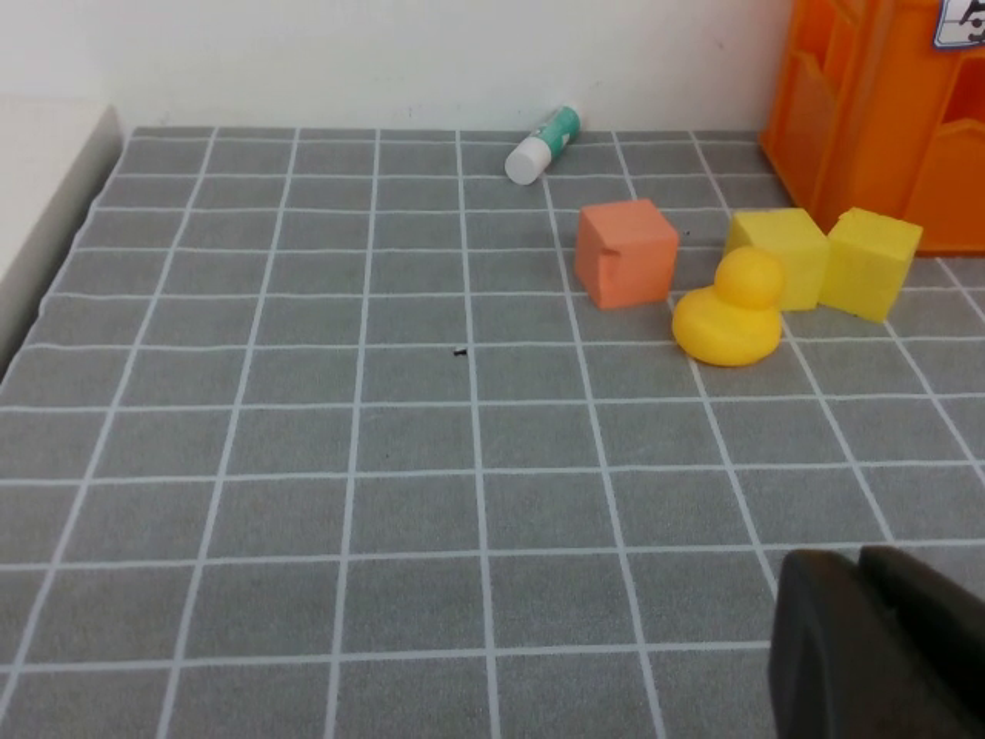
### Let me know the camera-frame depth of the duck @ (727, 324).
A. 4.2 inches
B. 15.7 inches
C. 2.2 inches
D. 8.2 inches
B. 15.7 inches

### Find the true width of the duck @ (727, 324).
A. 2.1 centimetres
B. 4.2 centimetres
B. 4.2 centimetres

